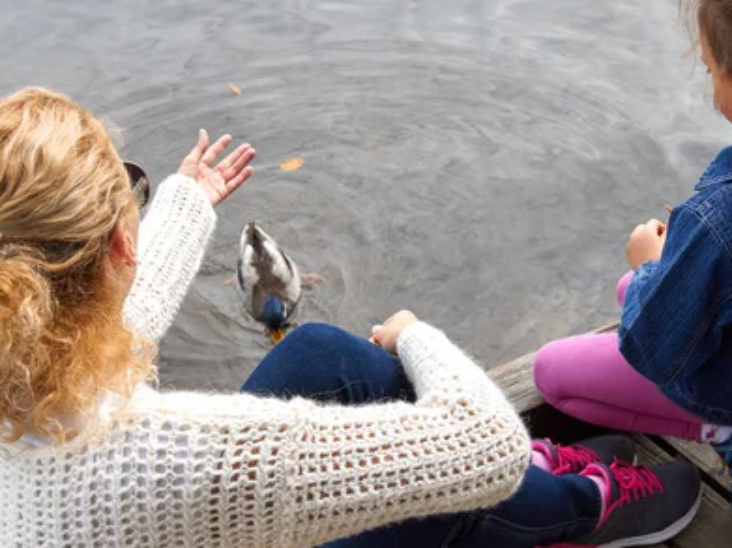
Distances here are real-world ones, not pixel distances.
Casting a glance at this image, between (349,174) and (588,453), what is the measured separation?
2.44 m

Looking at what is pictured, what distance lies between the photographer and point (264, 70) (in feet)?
16.7

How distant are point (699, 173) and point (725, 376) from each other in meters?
2.73

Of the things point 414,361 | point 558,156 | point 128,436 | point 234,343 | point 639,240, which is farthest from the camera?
point 558,156

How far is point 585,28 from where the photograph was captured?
5367mm

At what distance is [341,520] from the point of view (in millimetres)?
1510

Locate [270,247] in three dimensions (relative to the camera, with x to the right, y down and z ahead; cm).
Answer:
(-31, -9, 373)

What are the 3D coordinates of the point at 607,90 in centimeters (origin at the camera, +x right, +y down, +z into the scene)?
(106, -80, 503)

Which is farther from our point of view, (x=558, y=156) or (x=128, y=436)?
(x=558, y=156)

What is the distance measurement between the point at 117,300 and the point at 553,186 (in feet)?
10.8

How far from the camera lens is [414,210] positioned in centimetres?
446

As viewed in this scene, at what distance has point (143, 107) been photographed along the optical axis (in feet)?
16.1

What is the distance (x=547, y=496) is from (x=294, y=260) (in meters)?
2.26

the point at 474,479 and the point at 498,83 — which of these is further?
the point at 498,83

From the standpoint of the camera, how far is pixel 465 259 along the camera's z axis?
428 cm

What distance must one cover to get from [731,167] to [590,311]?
221 cm

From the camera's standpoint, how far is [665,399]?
2.37 m

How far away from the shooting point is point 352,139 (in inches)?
188

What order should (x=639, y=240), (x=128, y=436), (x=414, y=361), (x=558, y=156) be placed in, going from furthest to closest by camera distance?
(x=558, y=156) → (x=639, y=240) → (x=414, y=361) → (x=128, y=436)

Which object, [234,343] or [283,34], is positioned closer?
[234,343]

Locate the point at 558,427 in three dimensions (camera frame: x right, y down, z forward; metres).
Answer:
(0.44, 0.35, 2.62)

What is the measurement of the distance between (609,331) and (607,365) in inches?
12.5

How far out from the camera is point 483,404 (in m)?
1.67
